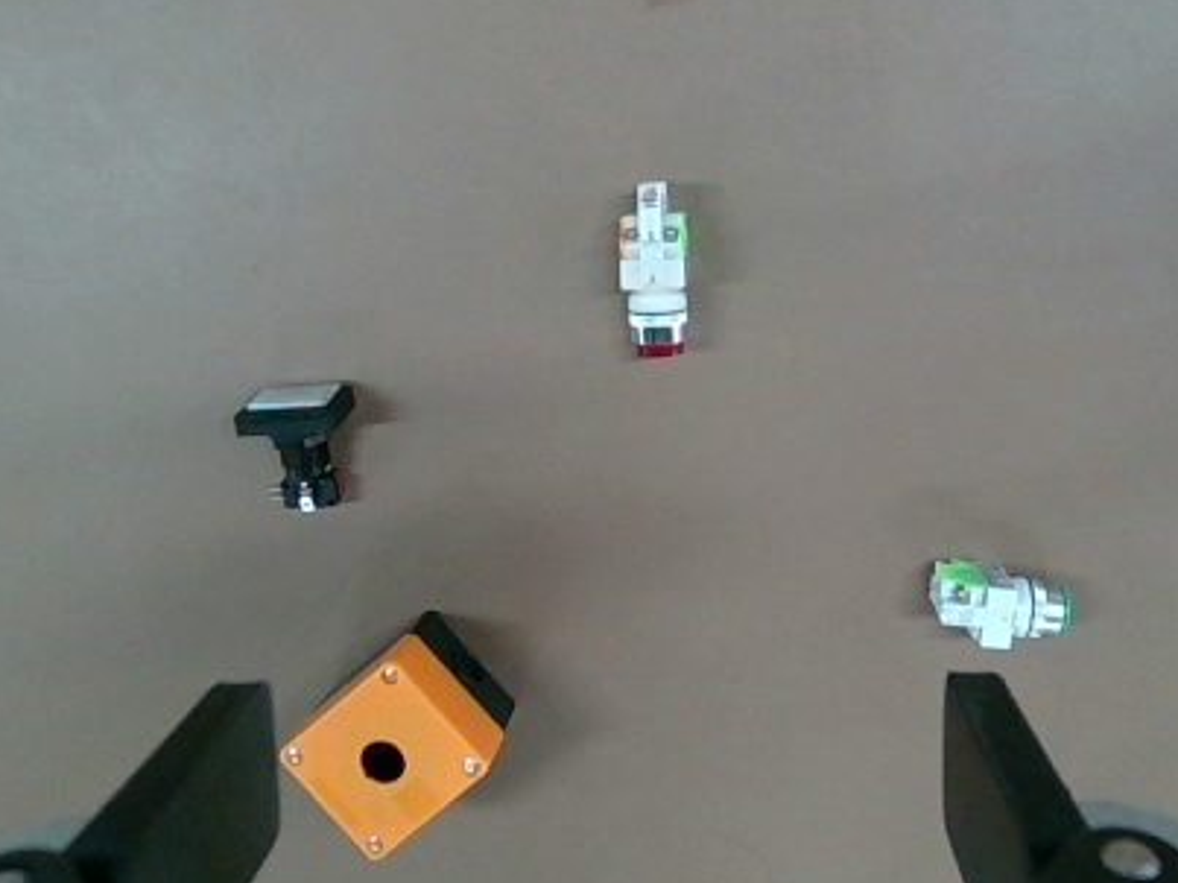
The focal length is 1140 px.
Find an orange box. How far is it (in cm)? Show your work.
Location: (396, 744)
Edge pixels: (351, 678), (456, 799)
Apparent size = √((456 - 351)² + (799 - 678)²) = 160 px
Physical size ≈ 7.5 cm
Distance from the camera = focal length × physical size / apparent size = 1140 × 7.5 / 160 = 53.4 cm
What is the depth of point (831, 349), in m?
0.558
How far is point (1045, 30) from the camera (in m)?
0.535
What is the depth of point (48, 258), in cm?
57.8
